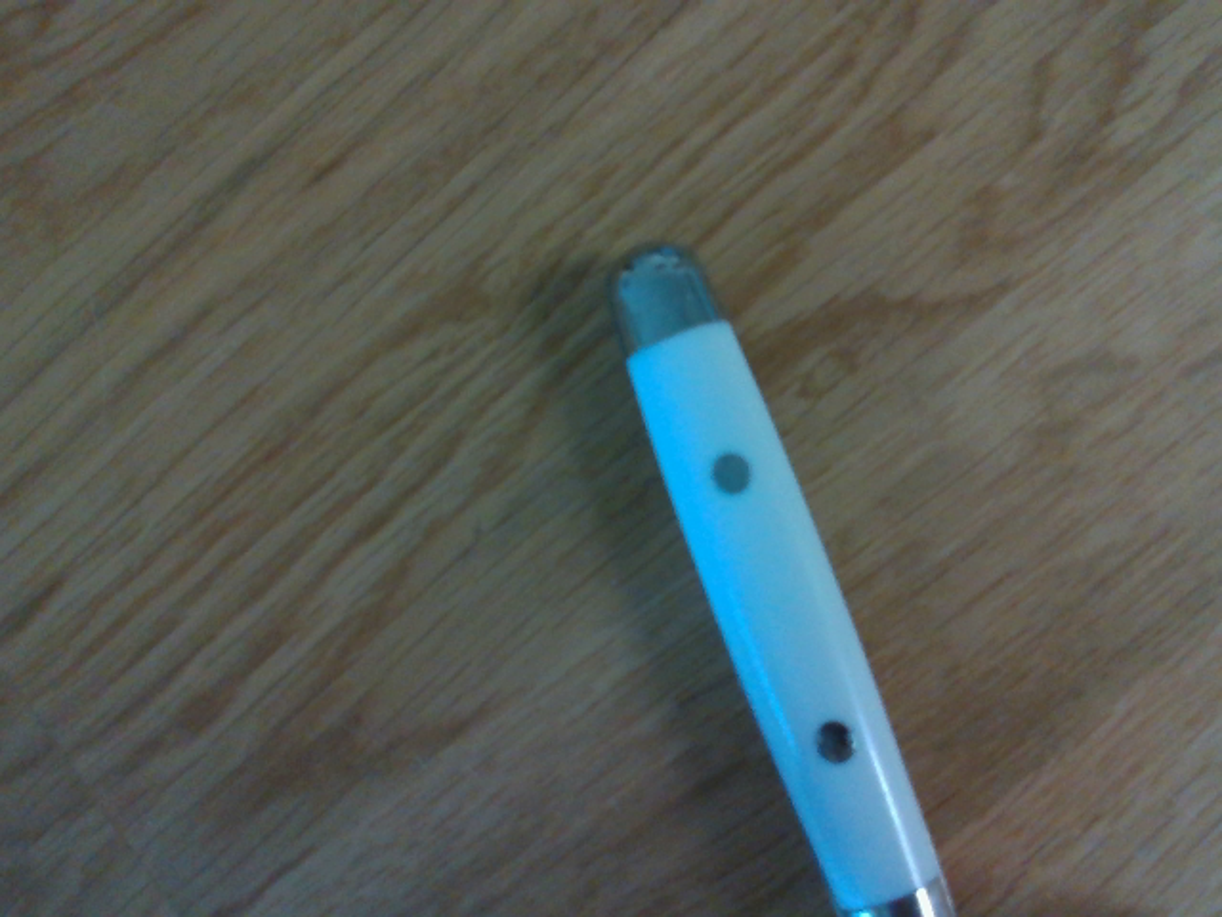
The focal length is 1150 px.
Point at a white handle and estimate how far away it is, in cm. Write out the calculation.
Location: (753, 539)
Opposite edges: (727, 640), (840, 596)
Apparent size = √((840 − 727)² + (640 − 596)²) = 121 px
Actual size ≈ 1.5 cm
Depth = focal length × actual size / apparent size = 1150 × 1.5 / 121 = 14.3 cm
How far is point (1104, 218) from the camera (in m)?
0.165
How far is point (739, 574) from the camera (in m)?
0.145
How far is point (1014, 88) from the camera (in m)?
0.167
